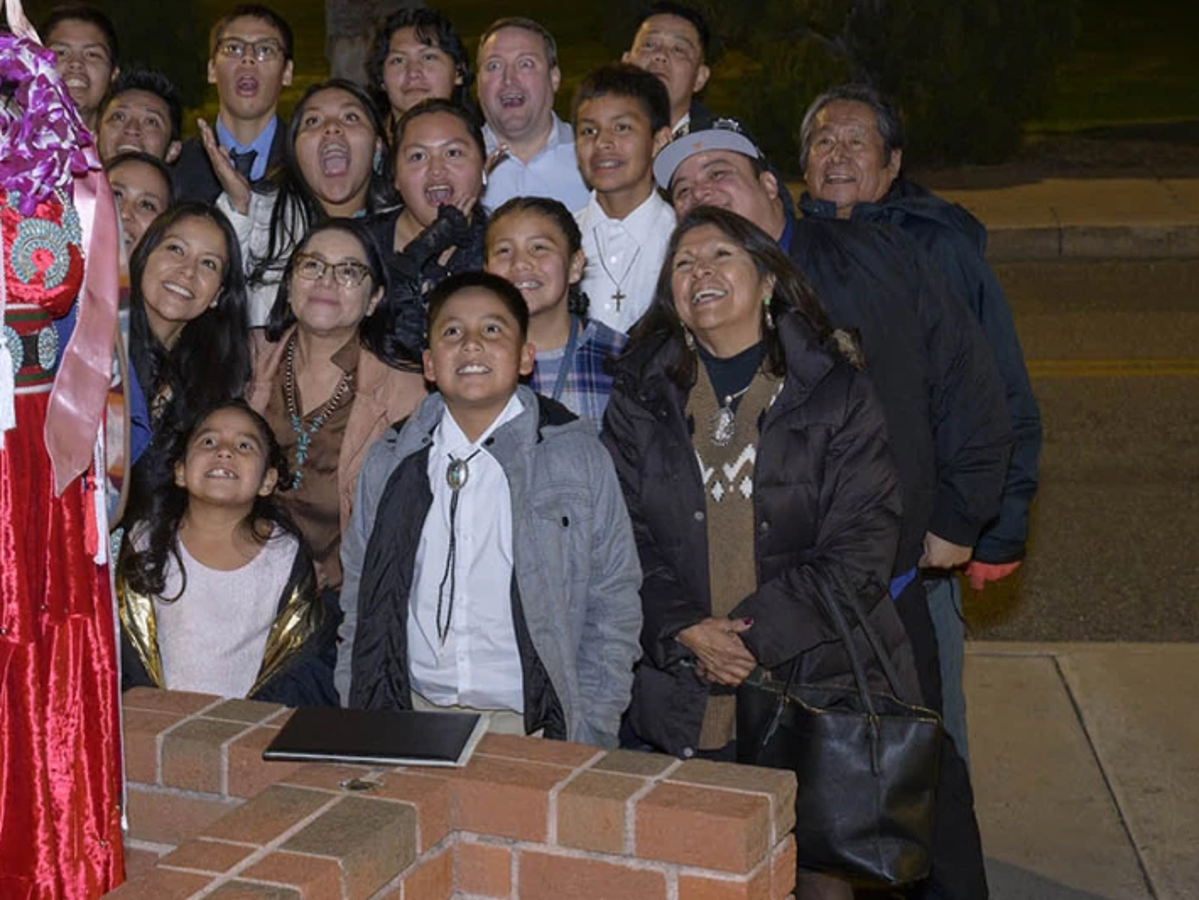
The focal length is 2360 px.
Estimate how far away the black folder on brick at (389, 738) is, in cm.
362.1
